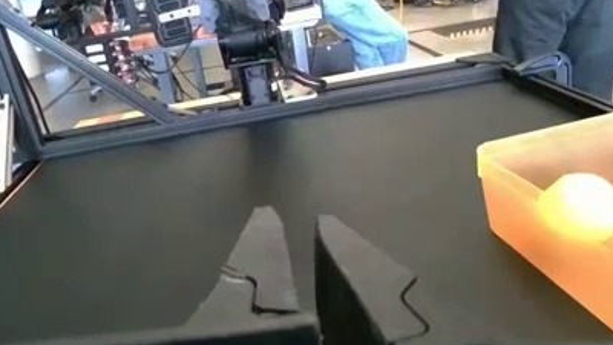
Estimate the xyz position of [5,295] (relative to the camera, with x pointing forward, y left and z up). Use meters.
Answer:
(0.417, 0.264, -0.108)

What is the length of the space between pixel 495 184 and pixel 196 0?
369 mm

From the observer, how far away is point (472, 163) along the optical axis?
54.3cm

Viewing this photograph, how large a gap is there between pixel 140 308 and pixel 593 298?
0.310m

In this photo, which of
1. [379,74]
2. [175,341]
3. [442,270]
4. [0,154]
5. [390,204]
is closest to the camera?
[175,341]

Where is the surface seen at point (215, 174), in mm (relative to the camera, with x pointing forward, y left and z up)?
(605, 112, -2)

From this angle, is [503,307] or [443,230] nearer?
[503,307]

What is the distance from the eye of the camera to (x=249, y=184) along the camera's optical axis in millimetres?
564

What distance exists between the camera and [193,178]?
0.599m

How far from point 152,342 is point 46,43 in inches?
31.01

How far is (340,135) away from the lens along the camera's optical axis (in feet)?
2.182

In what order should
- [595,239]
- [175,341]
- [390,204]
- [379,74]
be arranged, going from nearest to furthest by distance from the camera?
[175,341] → [595,239] → [390,204] → [379,74]

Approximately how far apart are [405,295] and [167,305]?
33.5 centimetres

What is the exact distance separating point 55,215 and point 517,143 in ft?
1.591

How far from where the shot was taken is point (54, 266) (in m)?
0.452

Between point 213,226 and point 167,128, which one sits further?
point 167,128

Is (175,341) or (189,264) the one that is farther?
(189,264)

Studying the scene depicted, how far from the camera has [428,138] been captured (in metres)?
0.620

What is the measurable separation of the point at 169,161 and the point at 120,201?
113 millimetres

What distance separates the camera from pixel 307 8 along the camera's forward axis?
60.2 cm

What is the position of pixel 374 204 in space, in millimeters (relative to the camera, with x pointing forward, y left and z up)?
(485, -64, -30)

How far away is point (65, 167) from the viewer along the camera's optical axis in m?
0.695

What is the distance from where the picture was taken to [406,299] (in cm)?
7.5
